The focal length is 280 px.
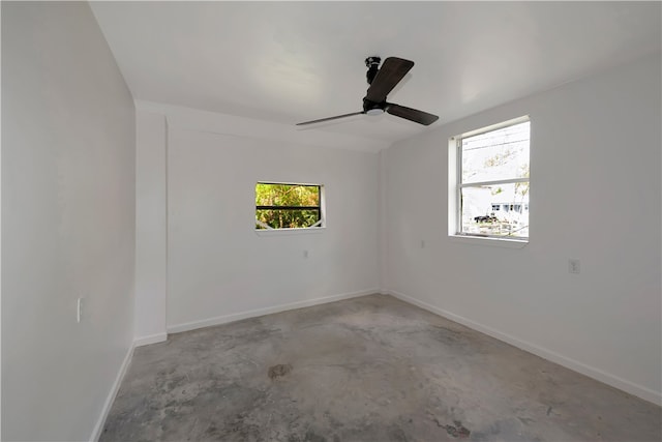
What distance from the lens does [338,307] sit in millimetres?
4078

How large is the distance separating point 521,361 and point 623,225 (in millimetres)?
1437

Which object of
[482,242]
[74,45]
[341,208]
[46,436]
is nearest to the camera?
[46,436]

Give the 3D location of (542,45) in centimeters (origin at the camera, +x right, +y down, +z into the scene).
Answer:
(147, -122, 193)

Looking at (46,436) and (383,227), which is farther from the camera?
(383,227)

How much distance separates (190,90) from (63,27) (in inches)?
55.7

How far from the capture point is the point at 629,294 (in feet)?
7.09

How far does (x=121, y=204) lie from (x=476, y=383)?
10.8 ft

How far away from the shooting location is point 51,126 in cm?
121

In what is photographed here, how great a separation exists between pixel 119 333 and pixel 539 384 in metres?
3.44

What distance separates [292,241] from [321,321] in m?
1.17

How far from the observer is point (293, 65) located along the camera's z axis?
2.23 m

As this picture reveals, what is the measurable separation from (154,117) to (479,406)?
3.97 metres

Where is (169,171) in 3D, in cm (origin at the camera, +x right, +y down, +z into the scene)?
(-186, -57, 319)

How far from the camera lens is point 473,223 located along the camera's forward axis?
3.52 meters

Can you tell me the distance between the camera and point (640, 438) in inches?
66.8

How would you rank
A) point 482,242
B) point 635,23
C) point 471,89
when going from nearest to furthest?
point 635,23, point 471,89, point 482,242

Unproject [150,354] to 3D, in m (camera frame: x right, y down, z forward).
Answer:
(-1.78, 1.31, 2.73)

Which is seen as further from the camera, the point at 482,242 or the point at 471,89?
the point at 482,242

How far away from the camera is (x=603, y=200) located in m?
2.29

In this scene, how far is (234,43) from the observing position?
1.93m

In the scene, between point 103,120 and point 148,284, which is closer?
point 103,120

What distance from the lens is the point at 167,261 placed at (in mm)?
3154
